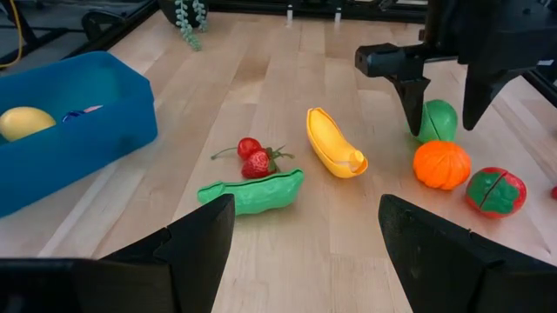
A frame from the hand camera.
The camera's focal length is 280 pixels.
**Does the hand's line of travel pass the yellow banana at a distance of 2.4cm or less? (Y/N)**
N

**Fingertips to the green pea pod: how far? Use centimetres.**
13.2

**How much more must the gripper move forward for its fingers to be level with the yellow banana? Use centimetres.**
16.8

